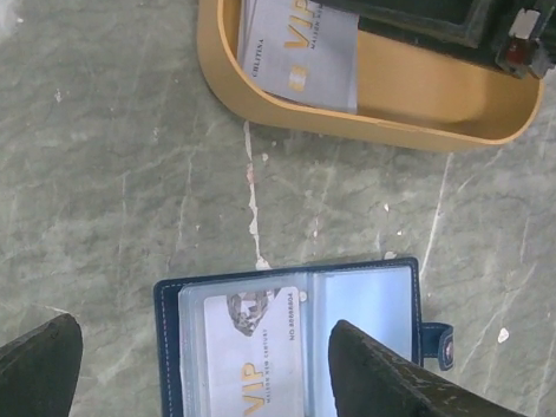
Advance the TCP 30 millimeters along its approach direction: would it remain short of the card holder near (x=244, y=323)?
Yes.
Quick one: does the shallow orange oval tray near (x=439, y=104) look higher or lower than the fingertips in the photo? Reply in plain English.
The shallow orange oval tray near (x=439, y=104) is higher in the photo.
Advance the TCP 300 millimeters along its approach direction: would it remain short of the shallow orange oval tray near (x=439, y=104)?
No.
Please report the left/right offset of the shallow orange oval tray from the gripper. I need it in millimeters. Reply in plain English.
Roughly 133 millimeters to the right for the shallow orange oval tray.
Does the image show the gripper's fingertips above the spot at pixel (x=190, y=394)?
Yes.
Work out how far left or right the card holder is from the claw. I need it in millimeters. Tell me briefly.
From here, 16 millimeters to the right.
